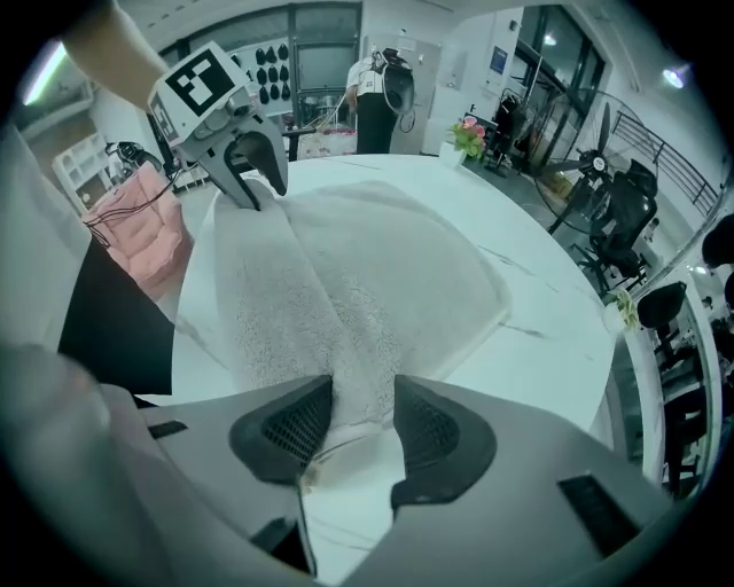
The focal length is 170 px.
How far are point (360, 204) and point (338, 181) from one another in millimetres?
101

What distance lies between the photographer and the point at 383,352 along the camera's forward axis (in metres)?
0.130

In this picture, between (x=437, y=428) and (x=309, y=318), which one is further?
(x=309, y=318)

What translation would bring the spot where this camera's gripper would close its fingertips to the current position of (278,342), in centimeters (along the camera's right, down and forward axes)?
(-5.9, -1.4, 1.5)

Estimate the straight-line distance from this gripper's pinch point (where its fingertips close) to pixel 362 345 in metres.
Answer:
0.027

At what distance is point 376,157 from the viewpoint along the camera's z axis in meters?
0.397

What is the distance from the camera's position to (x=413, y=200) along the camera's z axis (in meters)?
0.272

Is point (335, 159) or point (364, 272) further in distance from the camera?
point (335, 159)

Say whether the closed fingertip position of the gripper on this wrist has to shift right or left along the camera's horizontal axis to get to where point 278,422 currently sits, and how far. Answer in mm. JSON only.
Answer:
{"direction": "left", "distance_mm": 30}

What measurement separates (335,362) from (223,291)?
0.399ft

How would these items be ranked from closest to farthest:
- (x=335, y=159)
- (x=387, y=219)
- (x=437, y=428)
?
(x=437, y=428), (x=387, y=219), (x=335, y=159)

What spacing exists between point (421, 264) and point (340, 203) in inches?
6.17

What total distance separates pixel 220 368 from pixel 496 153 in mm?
4418

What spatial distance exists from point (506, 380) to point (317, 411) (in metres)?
0.165

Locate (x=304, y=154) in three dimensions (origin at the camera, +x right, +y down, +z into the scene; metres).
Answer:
(-0.854, -1.953, 2.025)

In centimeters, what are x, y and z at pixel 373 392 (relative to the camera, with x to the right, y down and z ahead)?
(0.6, 7.4, 11.5)

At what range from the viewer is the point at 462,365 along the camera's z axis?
0.434ft

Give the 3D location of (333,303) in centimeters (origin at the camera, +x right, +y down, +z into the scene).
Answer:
(-2.6, 1.0, 14.3)

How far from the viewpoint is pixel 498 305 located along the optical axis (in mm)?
170

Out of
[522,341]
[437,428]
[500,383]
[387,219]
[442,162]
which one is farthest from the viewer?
[442,162]

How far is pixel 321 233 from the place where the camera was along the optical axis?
0.181 m

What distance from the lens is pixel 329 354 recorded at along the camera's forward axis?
122mm

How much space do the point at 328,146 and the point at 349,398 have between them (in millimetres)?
2807

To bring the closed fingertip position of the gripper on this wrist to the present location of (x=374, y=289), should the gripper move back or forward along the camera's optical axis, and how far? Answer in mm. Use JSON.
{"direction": "forward", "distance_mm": 46}

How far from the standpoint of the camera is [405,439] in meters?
0.088

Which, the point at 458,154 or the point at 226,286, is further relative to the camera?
the point at 458,154

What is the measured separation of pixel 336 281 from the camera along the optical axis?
15.2cm
